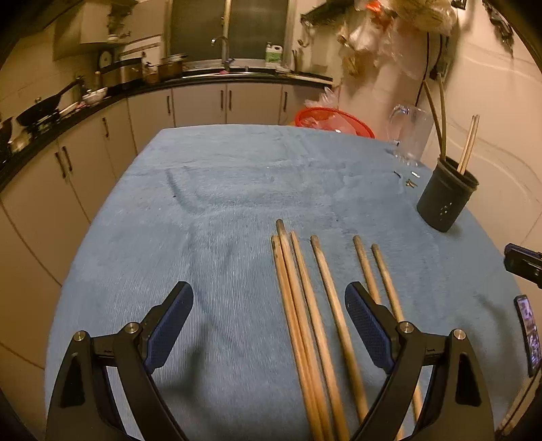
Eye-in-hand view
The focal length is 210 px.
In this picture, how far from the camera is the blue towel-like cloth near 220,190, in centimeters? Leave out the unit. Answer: 25.6
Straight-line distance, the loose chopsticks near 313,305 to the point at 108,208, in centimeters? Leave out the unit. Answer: 26.4
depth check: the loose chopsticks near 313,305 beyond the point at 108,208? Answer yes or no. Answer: No
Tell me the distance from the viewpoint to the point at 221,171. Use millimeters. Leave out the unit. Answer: 289
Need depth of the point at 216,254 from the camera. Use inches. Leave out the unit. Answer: 7.2
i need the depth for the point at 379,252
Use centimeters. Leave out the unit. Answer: 20.1
